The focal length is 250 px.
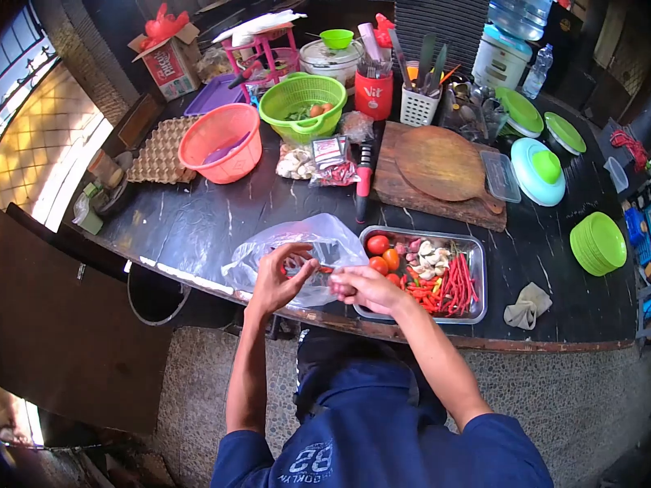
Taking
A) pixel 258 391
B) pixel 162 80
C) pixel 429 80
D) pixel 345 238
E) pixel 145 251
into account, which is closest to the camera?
pixel 258 391

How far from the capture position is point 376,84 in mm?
605

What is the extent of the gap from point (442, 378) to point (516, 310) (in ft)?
0.918

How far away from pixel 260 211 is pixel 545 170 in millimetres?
840

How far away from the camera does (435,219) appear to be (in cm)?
58.2

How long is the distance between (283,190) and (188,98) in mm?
1004

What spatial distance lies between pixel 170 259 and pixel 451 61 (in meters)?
1.004

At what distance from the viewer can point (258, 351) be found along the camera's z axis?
38.9cm

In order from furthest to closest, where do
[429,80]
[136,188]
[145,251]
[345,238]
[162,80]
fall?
[162,80] → [136,188] → [145,251] → [429,80] → [345,238]

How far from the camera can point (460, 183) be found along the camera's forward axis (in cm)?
55.4

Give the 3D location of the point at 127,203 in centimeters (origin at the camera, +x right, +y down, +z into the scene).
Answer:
(-77.1, -15.5, 73.5)

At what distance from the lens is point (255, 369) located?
0.381 meters

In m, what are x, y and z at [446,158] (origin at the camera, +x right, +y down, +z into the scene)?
(0.326, -0.230, 0.589)

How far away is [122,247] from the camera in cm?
65.9

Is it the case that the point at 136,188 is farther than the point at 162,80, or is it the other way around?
the point at 162,80

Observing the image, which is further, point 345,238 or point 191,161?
point 191,161

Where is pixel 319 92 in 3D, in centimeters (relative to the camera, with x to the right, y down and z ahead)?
(-2.2, -50.3, 71.8)

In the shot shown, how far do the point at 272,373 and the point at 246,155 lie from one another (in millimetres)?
1146

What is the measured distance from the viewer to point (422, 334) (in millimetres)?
392

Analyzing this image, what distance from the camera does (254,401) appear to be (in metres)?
0.362

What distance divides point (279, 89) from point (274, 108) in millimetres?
68

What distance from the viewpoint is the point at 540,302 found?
1.483ft

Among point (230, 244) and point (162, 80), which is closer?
point (230, 244)
